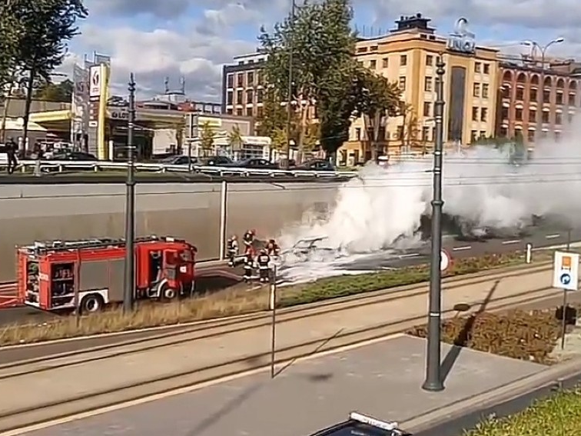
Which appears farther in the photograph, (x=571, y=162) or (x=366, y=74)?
(x=366, y=74)

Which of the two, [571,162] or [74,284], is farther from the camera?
[571,162]

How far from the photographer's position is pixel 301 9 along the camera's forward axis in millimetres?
69267

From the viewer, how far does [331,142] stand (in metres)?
77.6

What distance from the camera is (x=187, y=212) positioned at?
44563 millimetres

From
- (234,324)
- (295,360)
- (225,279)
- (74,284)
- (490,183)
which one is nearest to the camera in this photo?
(295,360)

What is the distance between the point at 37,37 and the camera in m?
54.9

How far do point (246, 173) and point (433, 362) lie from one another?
35.5 metres

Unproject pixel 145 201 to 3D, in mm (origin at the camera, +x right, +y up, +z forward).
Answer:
(-6933, 772, 42915)

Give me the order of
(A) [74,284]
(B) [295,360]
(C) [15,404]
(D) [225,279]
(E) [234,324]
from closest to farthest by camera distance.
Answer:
(C) [15,404], (B) [295,360], (E) [234,324], (A) [74,284], (D) [225,279]

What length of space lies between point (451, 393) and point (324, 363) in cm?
341

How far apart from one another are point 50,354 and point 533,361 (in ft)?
37.2

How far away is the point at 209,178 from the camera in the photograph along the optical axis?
47262mm

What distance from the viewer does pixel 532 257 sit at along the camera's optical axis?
42243 mm

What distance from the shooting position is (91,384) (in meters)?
18.0

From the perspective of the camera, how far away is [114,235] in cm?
4118

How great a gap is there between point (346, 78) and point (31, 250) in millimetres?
44417

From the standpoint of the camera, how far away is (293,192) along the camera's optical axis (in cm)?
5057

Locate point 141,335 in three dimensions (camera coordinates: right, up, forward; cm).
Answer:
(-395, -311, 2370)

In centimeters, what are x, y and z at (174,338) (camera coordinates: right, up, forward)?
(-288, -301, 2237)

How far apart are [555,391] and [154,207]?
2862 centimetres

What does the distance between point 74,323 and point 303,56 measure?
46925mm

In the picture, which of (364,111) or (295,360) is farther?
(364,111)
